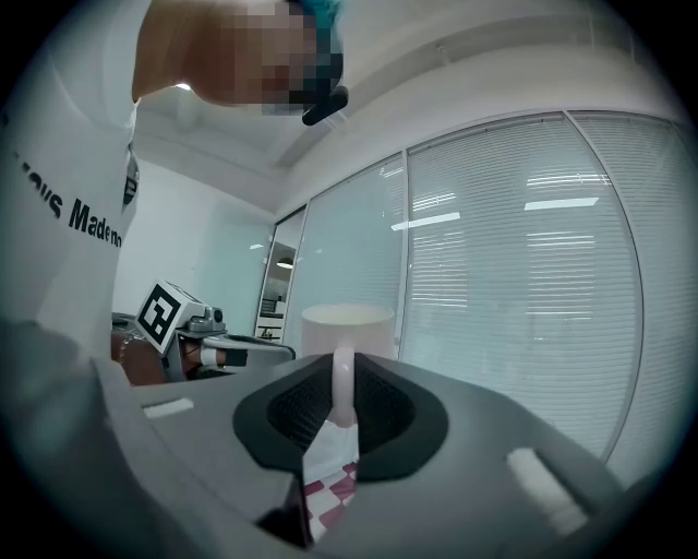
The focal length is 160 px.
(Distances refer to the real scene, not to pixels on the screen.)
the spot at pixel column 216, row 262–the spot at pixel column 482, row 284 distance:
2.92 metres
depth reading for the spot at pixel column 216, row 262:
2.02 metres
the spot at pixel column 464, row 281 to the spot at pixel column 291, row 164 dist:
3.43 metres
distance from camera to the spot at pixel column 464, row 281:
0.67 metres
farther of the spot at pixel column 482, row 284 and the spot at pixel column 284, row 205:
the spot at pixel column 284, row 205
